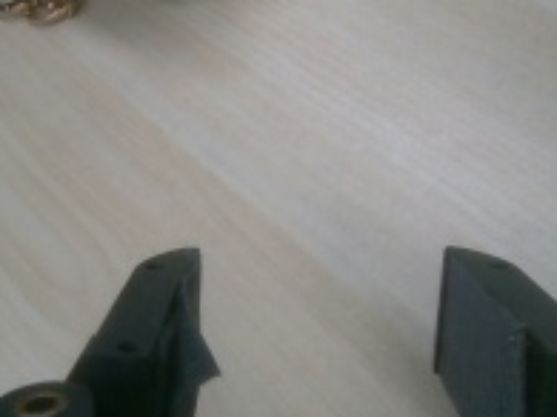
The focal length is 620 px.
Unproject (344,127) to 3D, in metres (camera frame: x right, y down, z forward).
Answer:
(0.016, -0.020, 0.159)

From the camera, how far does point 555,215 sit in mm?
134

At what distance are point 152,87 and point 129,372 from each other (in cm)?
12.8

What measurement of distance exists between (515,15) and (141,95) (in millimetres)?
103

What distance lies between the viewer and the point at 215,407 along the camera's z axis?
0.14 metres

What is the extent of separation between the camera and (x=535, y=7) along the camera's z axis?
0.15m

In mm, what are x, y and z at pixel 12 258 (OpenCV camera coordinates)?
(-78, 15, 179)

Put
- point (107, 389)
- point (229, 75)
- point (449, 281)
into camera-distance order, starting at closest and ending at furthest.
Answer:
point (107, 389), point (449, 281), point (229, 75)

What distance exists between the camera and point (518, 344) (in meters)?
0.07

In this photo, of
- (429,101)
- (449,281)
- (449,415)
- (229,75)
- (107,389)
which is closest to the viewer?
(107,389)

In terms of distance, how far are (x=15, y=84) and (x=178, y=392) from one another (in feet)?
0.51

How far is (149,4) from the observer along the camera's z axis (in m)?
0.20

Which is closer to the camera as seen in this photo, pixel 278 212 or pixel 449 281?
pixel 449 281

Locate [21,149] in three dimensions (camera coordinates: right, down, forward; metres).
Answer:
(-0.080, -0.018, 0.193)

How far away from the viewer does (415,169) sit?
14.8 centimetres

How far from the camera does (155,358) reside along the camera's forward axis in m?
0.07

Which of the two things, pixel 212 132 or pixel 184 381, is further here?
pixel 212 132

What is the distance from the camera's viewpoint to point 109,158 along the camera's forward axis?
0.590ft

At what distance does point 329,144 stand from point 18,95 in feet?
0.35

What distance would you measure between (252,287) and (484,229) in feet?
0.18

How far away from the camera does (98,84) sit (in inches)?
7.55

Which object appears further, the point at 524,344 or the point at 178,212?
the point at 178,212

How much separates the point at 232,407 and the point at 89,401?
0.266 feet
